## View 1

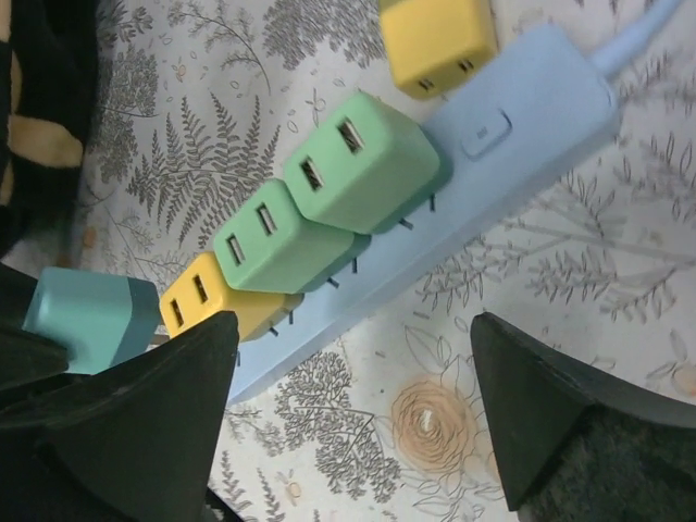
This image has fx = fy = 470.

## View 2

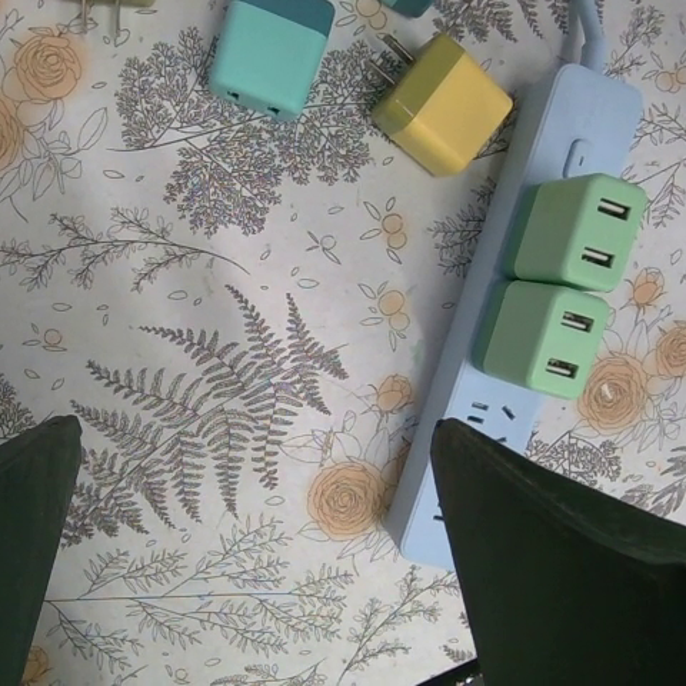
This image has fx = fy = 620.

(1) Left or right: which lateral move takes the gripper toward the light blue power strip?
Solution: right
